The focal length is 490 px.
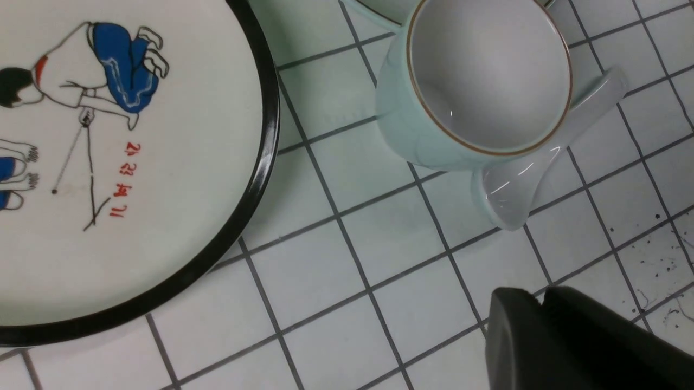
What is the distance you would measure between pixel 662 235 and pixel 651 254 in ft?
0.048

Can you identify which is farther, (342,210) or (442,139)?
(342,210)

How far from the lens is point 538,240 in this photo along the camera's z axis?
10.52 inches

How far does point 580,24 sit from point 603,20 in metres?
0.019

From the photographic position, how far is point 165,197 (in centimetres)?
21.3

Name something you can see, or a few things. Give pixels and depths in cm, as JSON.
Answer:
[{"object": "cartoon plate", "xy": [136, 163], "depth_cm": 21.3}]

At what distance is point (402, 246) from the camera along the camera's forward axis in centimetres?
24.6

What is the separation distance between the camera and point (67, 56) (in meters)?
0.211

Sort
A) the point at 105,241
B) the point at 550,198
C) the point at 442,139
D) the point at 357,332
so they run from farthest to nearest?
the point at 550,198
the point at 357,332
the point at 105,241
the point at 442,139

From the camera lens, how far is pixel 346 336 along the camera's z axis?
0.759 feet

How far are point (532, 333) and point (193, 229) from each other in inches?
6.08

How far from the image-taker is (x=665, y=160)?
0.300 m

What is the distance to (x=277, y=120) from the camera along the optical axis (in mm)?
212

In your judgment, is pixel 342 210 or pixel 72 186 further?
pixel 342 210

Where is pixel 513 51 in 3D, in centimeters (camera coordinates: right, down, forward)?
(7.0, -6.3, 20.8)

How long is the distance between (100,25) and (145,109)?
0.136 feet

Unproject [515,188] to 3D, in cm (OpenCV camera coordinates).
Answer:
(9.1, -0.7, 26.8)

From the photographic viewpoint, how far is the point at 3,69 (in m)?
0.204
